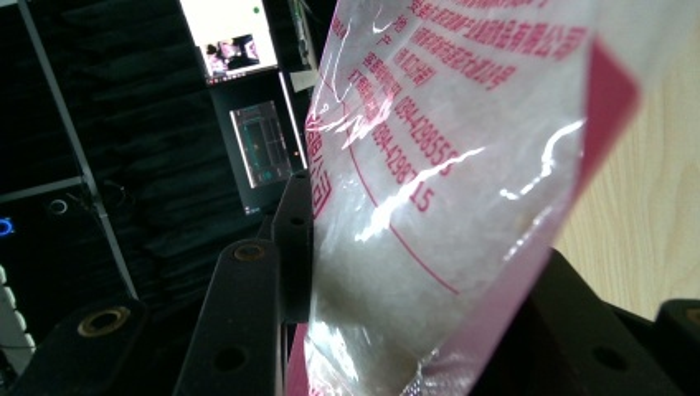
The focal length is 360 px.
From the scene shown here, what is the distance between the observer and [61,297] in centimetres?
271.4

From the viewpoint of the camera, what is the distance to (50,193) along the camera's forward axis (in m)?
2.53

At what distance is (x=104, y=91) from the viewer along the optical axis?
2.43 metres

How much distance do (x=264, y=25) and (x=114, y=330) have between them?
200.2cm

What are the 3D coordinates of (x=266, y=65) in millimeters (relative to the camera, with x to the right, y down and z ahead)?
(-432, -691, 1855)

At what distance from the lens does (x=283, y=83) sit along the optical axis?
183.8 centimetres

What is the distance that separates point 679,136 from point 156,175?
2837 millimetres

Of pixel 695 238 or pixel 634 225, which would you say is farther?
pixel 634 225

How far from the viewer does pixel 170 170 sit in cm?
255.2

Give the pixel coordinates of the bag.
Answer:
[463,165]

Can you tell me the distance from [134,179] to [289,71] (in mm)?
1575

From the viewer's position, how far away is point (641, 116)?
223mm

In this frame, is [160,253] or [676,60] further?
[160,253]

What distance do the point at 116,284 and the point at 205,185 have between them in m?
1.07

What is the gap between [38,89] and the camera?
7.844 ft

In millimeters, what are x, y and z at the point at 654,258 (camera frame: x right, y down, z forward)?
(207, 41, 241)

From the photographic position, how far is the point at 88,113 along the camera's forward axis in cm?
244.9

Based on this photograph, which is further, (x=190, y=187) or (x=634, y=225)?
(x=190, y=187)
